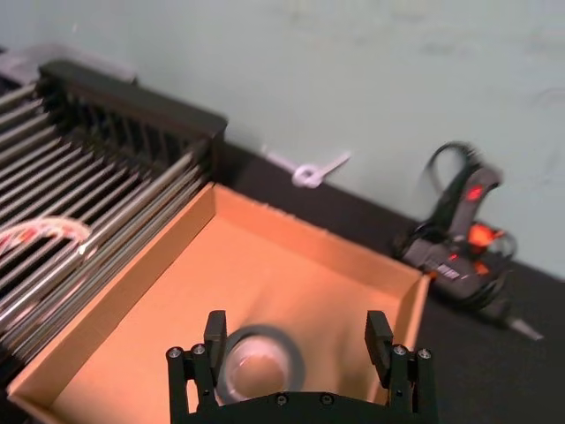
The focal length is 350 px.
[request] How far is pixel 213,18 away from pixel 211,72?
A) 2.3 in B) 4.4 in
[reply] A) 2.3 in
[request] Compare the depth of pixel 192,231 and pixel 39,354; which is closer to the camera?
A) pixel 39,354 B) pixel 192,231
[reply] A) pixel 39,354
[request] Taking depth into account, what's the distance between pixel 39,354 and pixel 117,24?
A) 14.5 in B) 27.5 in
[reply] A) 14.5 in
